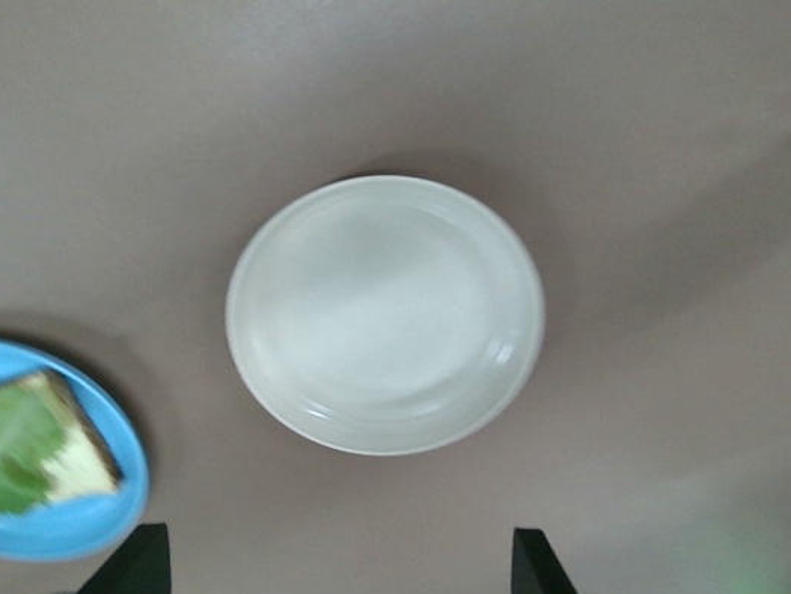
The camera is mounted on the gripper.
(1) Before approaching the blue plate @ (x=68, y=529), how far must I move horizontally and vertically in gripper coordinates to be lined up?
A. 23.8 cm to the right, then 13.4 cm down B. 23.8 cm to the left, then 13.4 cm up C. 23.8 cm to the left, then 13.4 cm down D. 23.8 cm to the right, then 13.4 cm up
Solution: C
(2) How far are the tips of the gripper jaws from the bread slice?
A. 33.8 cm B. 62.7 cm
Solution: A
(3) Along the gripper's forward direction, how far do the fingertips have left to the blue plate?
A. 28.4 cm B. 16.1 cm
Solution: A
